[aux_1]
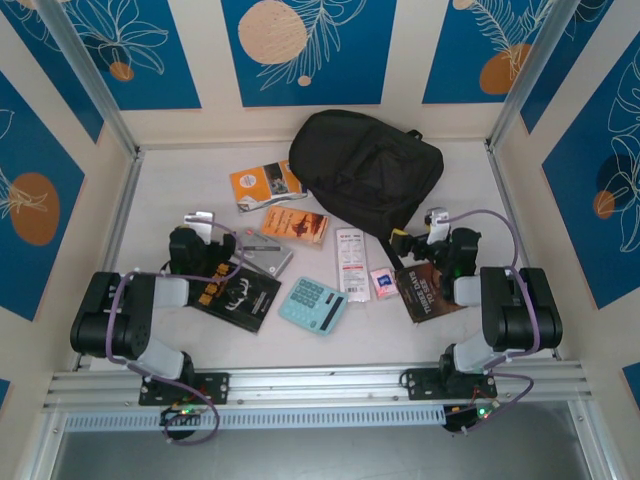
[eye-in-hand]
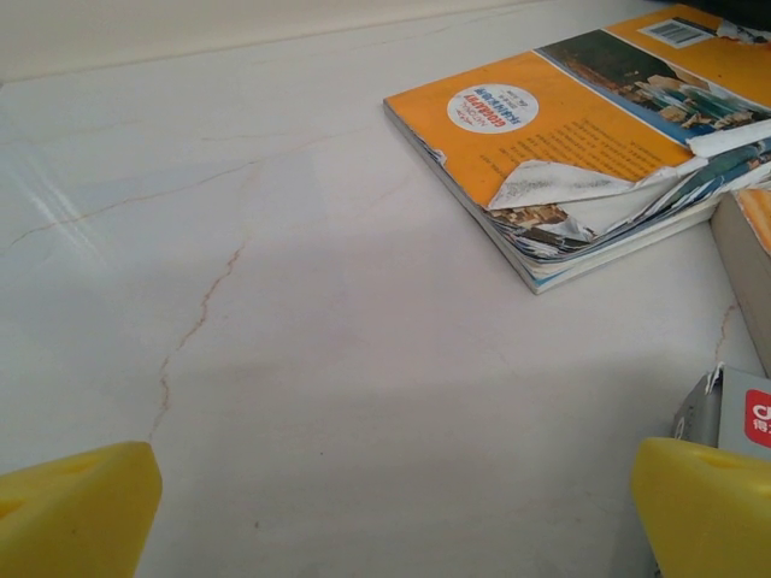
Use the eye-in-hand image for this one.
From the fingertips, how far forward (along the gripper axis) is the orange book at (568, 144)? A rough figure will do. 17 centimetres ahead.
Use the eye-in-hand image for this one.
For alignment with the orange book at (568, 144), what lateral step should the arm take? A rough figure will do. Just about 9 centimetres to the right.
